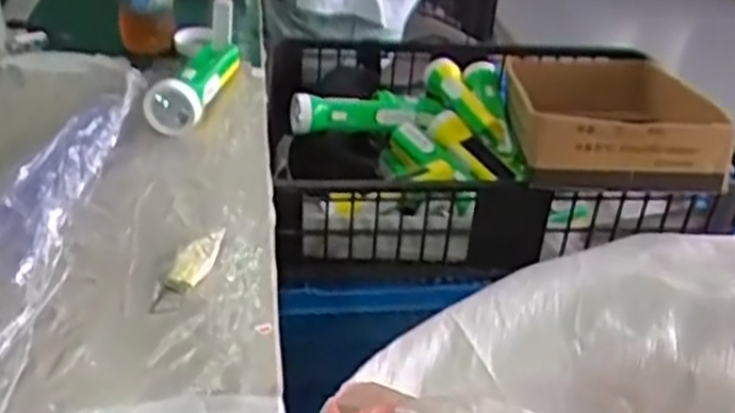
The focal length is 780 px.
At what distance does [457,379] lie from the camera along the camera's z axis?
2.161 ft

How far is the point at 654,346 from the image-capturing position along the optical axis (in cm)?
65.1

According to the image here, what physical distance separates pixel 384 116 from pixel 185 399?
0.604m

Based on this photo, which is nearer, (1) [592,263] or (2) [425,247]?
(1) [592,263]

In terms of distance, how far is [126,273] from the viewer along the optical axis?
0.587 m

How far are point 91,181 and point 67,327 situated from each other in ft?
0.485

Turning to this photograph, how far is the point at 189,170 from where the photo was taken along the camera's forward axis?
28.10 inches

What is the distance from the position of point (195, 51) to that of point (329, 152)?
0.237 m

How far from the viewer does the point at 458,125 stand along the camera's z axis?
1045 mm

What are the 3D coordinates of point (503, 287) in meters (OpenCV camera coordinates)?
(0.124, 0.074, 0.711)

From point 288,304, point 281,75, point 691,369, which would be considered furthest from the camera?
point 281,75

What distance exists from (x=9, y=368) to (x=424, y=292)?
0.503m

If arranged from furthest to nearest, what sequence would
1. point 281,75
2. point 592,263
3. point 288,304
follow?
1. point 281,75
2. point 288,304
3. point 592,263

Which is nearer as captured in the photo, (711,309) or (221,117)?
(711,309)

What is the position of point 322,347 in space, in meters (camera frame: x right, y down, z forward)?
(-0.053, 0.165, 0.912)

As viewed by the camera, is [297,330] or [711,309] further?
[297,330]

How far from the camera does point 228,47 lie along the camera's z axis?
84.8 cm

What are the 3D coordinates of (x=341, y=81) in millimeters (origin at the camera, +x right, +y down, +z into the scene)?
(-40, -191, 1187)

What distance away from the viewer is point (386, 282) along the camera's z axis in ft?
2.948

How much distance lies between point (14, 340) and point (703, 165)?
67.4 centimetres

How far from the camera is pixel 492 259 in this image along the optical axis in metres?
0.927

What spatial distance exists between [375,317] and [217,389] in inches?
15.68

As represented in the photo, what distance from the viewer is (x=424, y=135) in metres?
1.009
